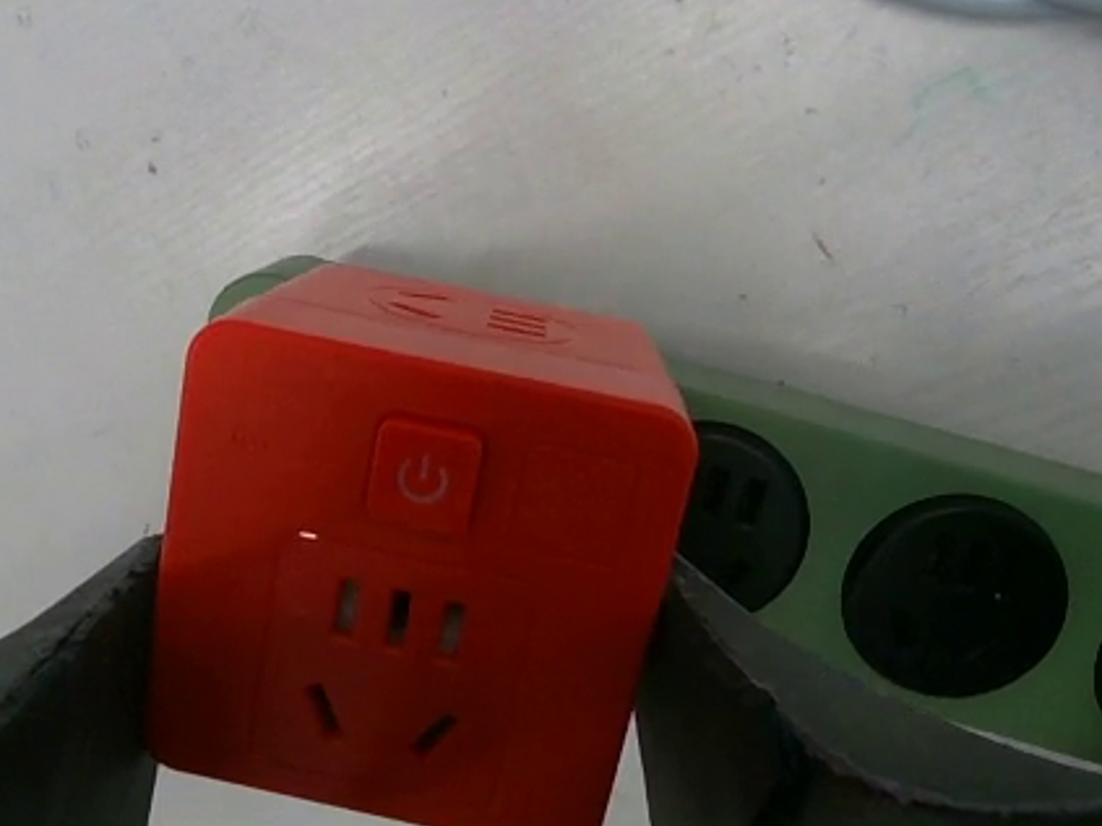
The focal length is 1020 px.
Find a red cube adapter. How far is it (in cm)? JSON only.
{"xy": [431, 480], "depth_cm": 11.4}
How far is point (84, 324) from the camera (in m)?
0.240
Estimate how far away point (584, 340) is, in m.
0.151
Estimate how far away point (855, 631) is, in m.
0.178
